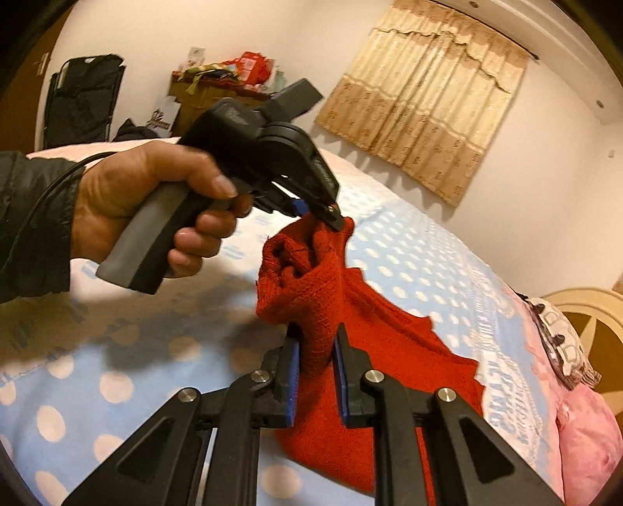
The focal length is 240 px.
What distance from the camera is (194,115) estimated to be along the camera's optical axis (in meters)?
1.281

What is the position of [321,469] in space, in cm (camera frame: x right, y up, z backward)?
(0.5, -15.1, -13.4)

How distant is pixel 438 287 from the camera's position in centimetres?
50.2

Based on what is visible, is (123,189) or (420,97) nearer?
(123,189)

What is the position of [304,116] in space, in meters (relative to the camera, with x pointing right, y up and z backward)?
(-0.104, 1.529, -2.083)

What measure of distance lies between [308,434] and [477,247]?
2180 millimetres

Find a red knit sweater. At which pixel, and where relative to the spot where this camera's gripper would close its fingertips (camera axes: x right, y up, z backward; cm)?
[420, 350], offset (14.2, -7.5, -16.1)

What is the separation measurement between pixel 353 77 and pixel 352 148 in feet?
2.379

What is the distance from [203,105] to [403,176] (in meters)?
1.705

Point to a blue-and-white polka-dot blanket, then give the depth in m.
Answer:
[420,265], 0.559 m

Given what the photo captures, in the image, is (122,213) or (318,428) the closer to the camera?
(122,213)

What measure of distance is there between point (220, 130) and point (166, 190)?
47 mm

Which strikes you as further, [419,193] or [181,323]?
[419,193]

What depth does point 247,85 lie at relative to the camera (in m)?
1.557

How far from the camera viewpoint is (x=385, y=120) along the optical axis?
67.84 inches

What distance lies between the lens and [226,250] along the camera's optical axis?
0.291 m

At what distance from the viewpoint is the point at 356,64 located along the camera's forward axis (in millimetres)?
1599

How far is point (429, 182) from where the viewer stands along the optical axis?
5.750 ft

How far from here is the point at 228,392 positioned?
6.5 centimetres
